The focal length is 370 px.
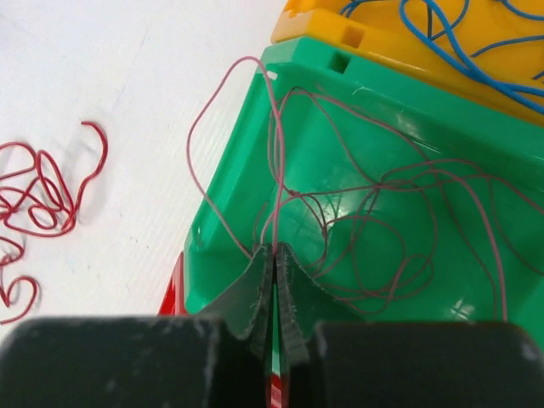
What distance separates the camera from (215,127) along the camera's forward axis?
24.1 cm

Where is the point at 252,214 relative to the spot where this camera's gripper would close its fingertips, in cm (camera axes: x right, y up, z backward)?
(-1.2, 1.3, -5.8)

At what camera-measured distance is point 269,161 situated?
0.637ft

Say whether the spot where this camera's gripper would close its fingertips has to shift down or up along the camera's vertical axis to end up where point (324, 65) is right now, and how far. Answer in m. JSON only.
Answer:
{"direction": "up", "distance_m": 0.068}

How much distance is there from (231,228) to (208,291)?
0.142 feet

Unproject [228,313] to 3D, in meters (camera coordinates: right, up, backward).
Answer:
(-0.009, -0.024, -0.080)

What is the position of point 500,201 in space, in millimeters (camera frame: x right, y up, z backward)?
(112, 1, -177)

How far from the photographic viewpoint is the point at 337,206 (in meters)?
0.207

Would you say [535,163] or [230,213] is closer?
[535,163]

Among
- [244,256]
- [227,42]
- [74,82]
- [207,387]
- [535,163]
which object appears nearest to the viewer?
[207,387]

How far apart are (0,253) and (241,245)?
26.3cm

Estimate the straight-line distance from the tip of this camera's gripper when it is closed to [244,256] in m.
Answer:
0.058

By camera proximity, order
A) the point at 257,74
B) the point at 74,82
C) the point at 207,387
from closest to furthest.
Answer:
the point at 207,387
the point at 257,74
the point at 74,82

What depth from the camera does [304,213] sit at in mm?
215

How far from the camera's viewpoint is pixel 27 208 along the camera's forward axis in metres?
0.316

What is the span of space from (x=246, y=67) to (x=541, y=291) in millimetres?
201

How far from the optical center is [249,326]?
0.069 metres

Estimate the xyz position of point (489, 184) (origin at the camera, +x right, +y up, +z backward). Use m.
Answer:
(0.107, 0.009, -0.178)

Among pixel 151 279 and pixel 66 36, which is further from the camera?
pixel 66 36

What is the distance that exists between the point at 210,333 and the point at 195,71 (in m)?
0.239

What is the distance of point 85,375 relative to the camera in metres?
0.030

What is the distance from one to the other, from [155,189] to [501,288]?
0.720 ft

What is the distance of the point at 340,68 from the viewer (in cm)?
13.3

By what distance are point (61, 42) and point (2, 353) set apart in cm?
32.8

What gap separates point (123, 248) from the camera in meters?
0.275

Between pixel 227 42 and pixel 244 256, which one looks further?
pixel 227 42

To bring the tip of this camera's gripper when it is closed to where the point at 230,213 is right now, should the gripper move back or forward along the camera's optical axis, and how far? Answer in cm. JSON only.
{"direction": "forward", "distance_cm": 4.5}
